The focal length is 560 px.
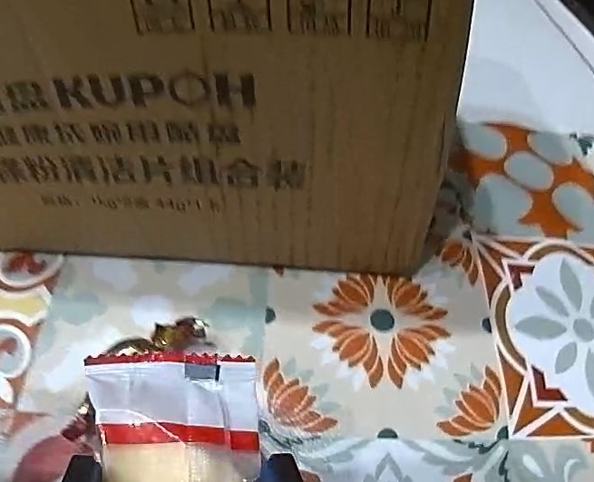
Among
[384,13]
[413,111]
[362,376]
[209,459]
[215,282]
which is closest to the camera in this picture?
[209,459]

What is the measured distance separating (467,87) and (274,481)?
30.1 cm

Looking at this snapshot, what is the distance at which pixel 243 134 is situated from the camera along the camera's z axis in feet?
0.579

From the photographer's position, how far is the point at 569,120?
1.063 ft

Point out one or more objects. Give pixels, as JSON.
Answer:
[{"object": "clear red-trimmed packet", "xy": [173, 467]}]

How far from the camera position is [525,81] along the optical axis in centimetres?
35.2

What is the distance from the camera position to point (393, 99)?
163 millimetres

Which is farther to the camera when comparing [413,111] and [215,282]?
[215,282]

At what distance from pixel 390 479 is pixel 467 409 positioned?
40 millimetres

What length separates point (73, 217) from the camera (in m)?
0.213

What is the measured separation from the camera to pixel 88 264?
23.2 centimetres

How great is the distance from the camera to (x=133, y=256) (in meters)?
0.232

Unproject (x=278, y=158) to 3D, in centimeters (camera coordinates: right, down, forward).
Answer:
(-0.5, -2.7, 18.4)

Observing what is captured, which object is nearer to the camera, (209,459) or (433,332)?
(209,459)

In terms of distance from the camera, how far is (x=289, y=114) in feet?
0.557

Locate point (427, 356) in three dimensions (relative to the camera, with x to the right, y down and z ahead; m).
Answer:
(0.050, 0.042, 0.206)

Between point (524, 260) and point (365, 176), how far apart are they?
0.331 feet

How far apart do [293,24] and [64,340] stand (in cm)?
14.7
